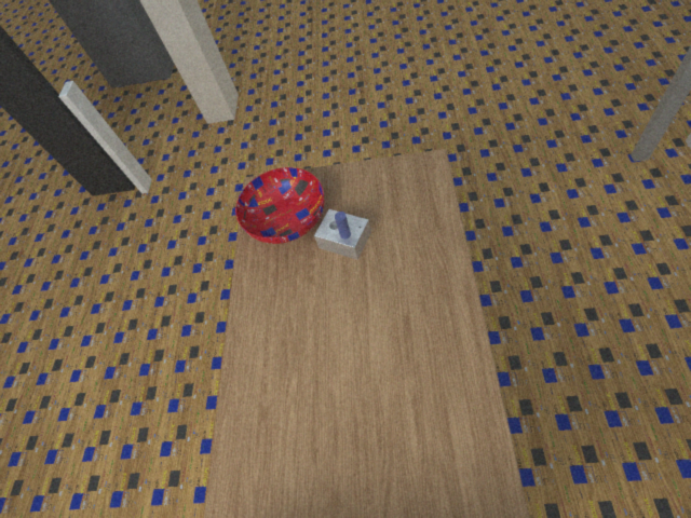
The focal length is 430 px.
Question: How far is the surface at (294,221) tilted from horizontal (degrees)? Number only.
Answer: 0

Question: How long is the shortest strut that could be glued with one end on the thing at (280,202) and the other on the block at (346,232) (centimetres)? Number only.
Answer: 1

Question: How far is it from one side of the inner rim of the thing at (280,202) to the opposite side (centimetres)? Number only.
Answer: 21

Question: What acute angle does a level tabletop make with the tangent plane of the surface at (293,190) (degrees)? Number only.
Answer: 35

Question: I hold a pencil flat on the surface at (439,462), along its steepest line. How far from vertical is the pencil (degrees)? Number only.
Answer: 90

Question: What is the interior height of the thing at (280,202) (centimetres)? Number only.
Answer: 6

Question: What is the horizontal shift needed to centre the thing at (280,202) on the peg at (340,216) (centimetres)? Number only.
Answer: 19

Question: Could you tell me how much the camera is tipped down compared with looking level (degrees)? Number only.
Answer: 57

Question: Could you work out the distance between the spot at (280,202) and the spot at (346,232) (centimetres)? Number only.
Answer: 26

